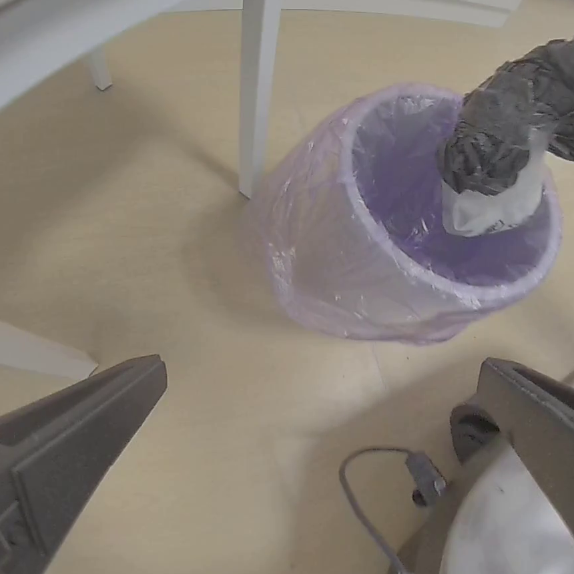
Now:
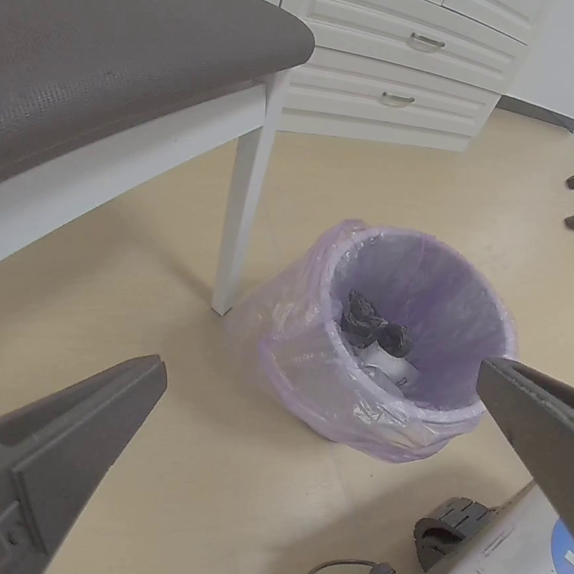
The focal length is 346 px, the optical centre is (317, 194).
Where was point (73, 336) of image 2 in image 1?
[100, 235]
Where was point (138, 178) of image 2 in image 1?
[120, 23]
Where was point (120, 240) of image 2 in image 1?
[139, 135]
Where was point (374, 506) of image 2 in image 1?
[410, 389]
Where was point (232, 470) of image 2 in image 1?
[267, 355]
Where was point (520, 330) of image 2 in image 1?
[560, 214]
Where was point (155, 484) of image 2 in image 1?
[191, 374]
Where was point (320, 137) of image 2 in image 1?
[343, 14]
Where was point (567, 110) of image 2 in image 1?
out of view
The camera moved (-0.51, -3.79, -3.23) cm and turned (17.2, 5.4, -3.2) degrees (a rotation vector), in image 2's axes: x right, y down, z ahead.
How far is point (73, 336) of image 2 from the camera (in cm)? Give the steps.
Match in image 1: (100, 235)
Lens distortion: too large to triangulate
Depth by eye ≈ 40.9 cm
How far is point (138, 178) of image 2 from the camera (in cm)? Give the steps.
Match in image 1: (120, 23)
Lens distortion: too large to triangulate
Depth by eye ≈ 20.1 cm
